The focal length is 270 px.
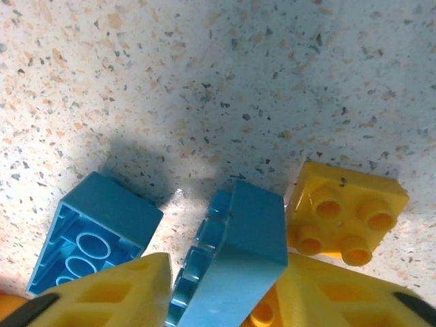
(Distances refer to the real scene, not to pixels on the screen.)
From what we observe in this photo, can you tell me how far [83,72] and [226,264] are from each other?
2.98 inches

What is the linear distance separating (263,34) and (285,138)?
0.03 m

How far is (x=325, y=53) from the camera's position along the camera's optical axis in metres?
0.07

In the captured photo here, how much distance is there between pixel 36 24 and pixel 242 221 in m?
0.09

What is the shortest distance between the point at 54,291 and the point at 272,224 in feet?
0.20

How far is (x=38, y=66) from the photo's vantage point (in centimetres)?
8.8

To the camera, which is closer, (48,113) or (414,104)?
(414,104)

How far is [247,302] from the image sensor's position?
0.260 ft

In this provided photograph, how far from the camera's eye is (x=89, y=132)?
98 millimetres

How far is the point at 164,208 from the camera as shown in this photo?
0.361 feet

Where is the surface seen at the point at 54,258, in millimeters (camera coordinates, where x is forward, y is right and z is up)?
(111, -69, -39)

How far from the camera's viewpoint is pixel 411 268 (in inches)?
4.14

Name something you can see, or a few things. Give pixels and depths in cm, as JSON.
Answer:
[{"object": "upturned blue brick", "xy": [99, 229], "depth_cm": 9.3}, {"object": "yellow four-stud brick", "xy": [347, 217], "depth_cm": 8.6}, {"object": "speckled table", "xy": [205, 82], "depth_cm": 8.2}]

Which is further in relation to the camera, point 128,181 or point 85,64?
point 128,181

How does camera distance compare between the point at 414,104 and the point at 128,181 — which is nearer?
the point at 414,104

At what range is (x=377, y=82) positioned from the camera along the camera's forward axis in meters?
0.07

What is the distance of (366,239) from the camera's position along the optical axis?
89 millimetres

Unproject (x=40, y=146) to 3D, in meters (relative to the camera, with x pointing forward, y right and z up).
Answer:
(0.105, -0.071, 0.008)
